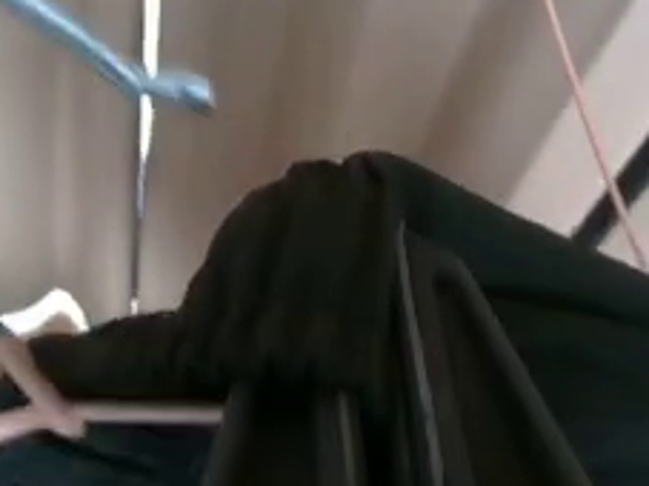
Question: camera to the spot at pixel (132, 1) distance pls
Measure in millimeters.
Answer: 922 millimeters

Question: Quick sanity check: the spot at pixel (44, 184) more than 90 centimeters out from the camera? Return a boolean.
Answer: True

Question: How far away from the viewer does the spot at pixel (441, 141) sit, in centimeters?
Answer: 96.0 centimeters

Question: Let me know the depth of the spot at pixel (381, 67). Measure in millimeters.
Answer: 909 millimeters

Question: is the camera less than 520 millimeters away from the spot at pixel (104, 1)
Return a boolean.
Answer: False

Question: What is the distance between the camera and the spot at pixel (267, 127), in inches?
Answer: 40.6 inches

